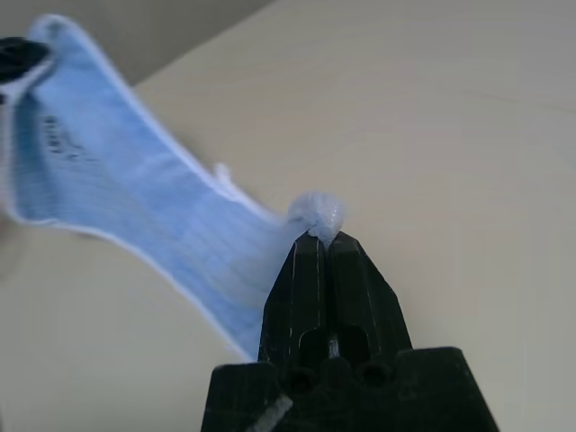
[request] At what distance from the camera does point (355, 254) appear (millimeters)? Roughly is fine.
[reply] Approximately 103 mm.
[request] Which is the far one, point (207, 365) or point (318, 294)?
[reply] Farther: point (207, 365)
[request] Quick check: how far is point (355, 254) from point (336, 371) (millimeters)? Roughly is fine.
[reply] Straight line: 41 mm.
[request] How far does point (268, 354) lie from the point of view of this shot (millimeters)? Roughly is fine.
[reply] I'd estimate 80 mm.
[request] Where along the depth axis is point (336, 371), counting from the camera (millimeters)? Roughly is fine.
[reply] About 68 mm.
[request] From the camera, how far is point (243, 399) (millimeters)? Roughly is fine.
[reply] Close to 64 mm.
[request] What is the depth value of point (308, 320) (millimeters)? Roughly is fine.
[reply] Depth: 82 mm.
